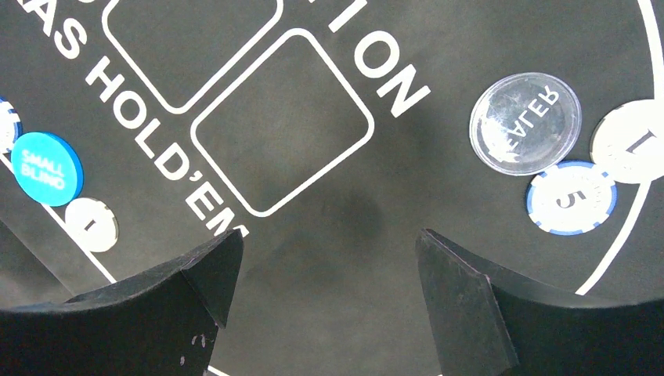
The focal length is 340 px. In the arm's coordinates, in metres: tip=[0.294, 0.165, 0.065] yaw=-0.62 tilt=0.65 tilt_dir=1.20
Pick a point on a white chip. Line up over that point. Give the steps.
White chip: pixel (634, 141)
Where the gripper would land: (343, 203)
Offset right in the picture ≈ 0.141 m
Offset up in the picture ≈ 0.039 m
Picture right, in the arm's axes = (cos(yaw), sin(yaw)) = (cos(-0.62), sin(-0.62)) = (0.814, -0.581)
Picture up, in the arm's axes = (-sin(yaw), cos(yaw)) = (0.581, 0.814)
Move = offset right × picture right + offset up × picture up = 0.141 × (0.814, -0.581) + 0.039 × (0.581, 0.814) = (0.137, -0.050) m
New position = tip + move = (0.294, 0.165) + (0.137, -0.050) = (0.431, 0.115) m
Length of the move = √(0.137² + (-0.050)²) = 0.146 m
Already lined up (within 0.02 m)? 0.146 ≥ 0.02, so no
